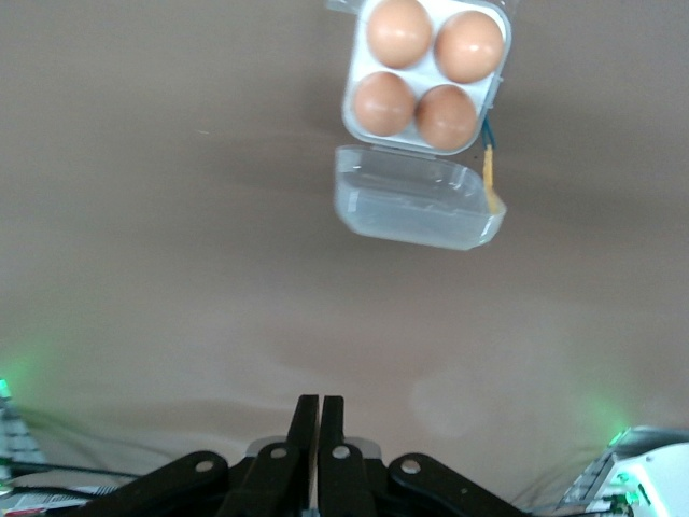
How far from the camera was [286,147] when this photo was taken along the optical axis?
0.34m

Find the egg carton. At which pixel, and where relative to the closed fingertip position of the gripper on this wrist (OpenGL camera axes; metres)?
(425, 73), offset (0.063, 0.191, -0.119)

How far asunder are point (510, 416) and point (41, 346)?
0.60m

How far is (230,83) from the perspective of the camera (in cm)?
31.2

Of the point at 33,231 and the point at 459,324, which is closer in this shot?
the point at 33,231

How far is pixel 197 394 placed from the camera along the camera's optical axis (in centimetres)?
53.2

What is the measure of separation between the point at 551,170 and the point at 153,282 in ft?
1.29

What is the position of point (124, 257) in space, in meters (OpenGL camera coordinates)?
(-0.217, 0.005, -0.402)

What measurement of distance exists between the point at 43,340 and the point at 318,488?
1.637 ft

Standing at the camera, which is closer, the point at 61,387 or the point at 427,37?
the point at 427,37

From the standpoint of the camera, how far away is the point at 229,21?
28.8 cm

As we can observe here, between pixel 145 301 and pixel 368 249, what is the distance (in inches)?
9.46

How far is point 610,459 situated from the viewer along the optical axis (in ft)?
2.13

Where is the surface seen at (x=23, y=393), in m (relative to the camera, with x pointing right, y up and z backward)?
(-0.409, -0.164, -0.521)

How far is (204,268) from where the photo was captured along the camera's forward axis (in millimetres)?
413

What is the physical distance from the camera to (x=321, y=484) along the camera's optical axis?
104 mm

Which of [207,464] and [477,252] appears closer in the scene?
[207,464]

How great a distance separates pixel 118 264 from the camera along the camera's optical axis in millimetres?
406
